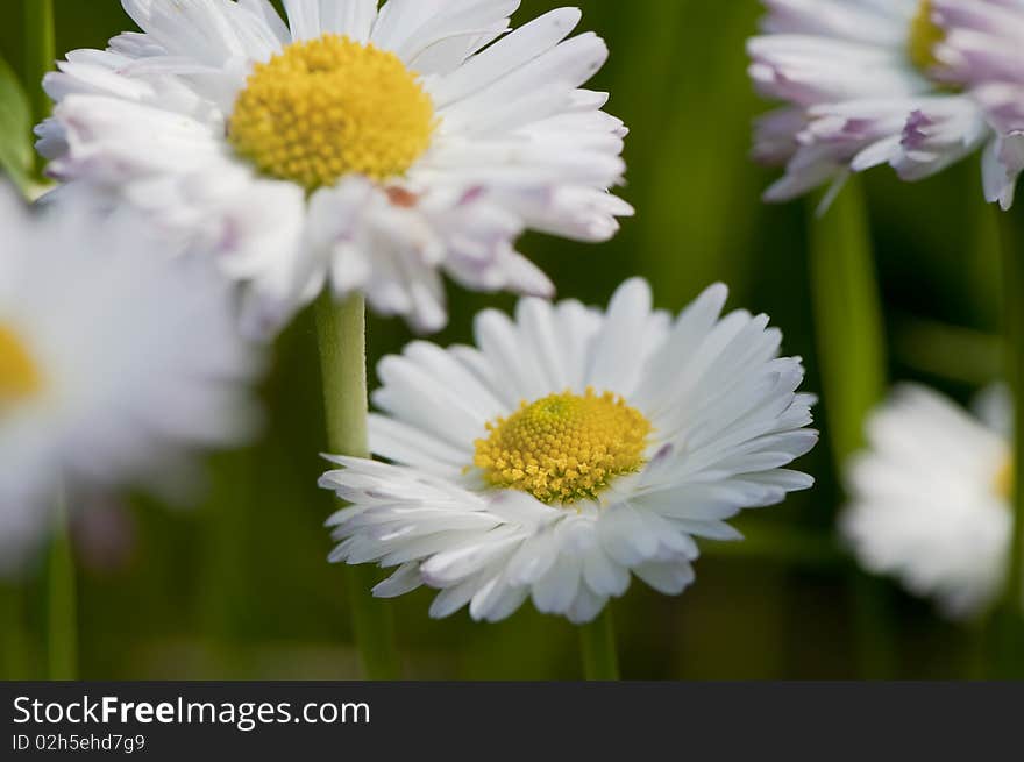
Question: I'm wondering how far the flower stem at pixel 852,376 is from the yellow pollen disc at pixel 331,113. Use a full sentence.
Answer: A string stretched from the yellow pollen disc at pixel 331,113 to the flower stem at pixel 852,376 would measure 6.3 cm.

